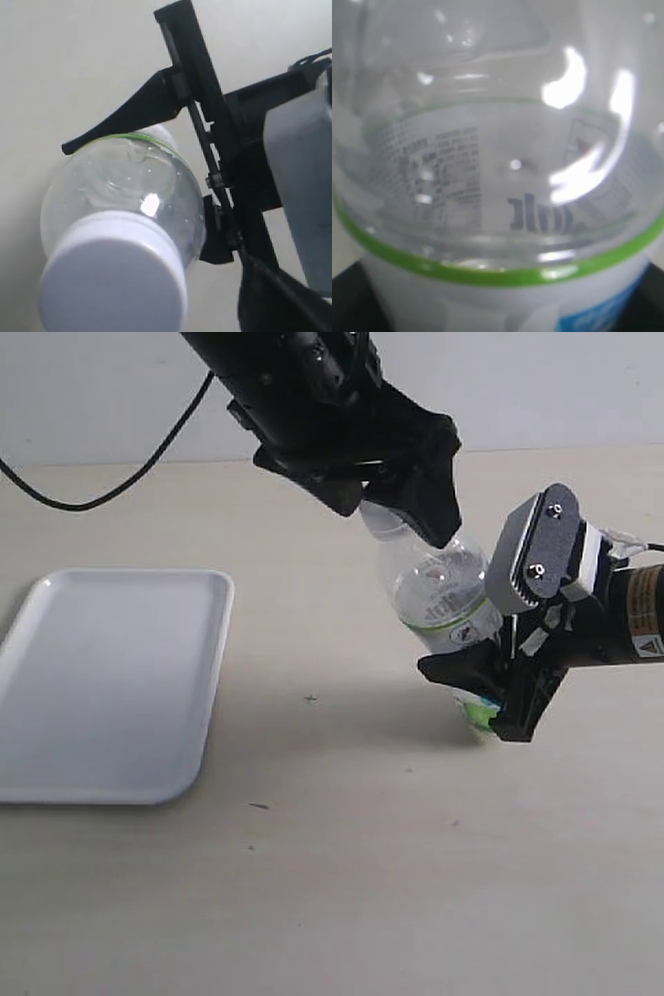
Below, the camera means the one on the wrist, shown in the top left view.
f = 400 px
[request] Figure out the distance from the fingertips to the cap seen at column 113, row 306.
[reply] 11 mm
